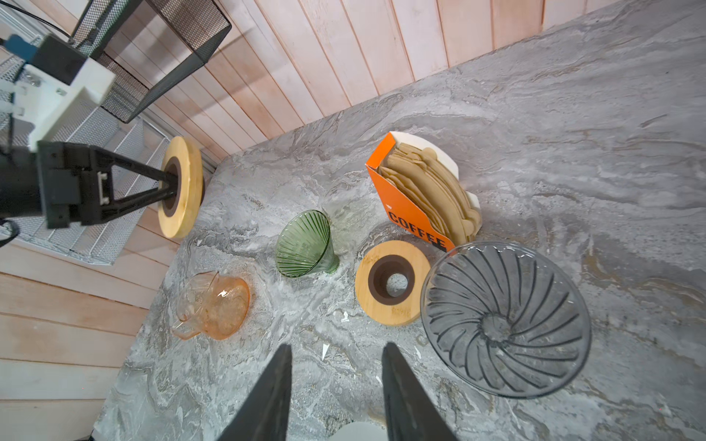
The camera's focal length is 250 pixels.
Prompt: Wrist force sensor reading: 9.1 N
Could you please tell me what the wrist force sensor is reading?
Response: The wrist force sensor reads 9.1 N.

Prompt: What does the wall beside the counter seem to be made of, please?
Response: Wooden planks

Prompt: In order to align with the green dripper near [303, 244], should the arm translate left or right?
Response: Confirmed: left.

Prompt: How far forward along the gripper's pointing direction does the filters near [427, 190] sit relative to the gripper's fingertips?
Response: Approximately 20 centimetres.

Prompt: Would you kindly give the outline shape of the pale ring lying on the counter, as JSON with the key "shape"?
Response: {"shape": "round"}

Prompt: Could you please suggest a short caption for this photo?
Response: Robot workspace with coffee-making items

